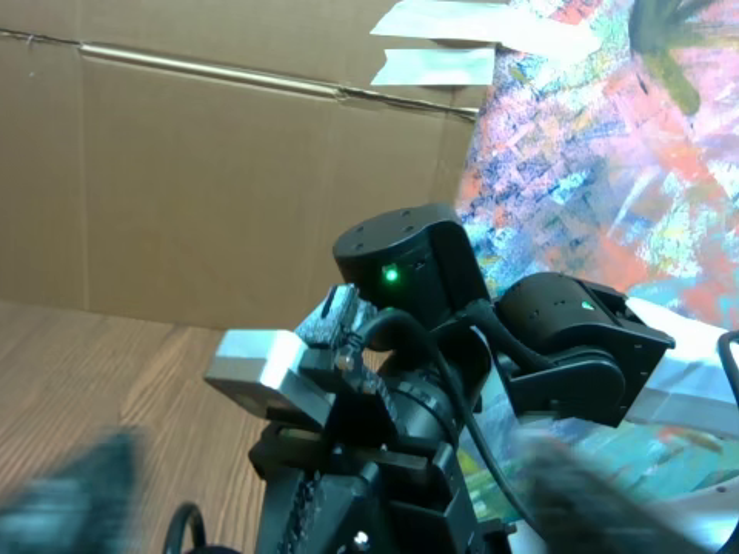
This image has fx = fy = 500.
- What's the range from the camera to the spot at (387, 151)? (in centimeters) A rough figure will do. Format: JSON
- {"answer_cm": 79}
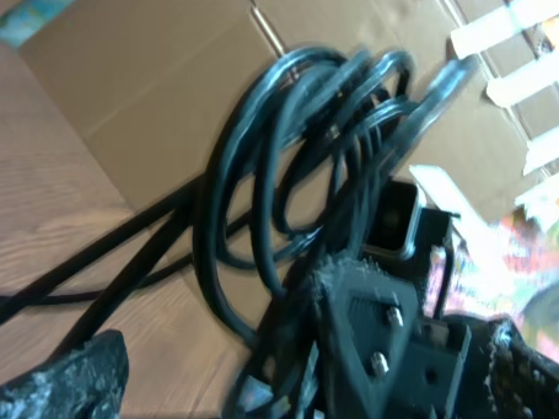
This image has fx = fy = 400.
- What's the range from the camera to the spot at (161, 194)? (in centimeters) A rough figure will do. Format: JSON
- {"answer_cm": 85}
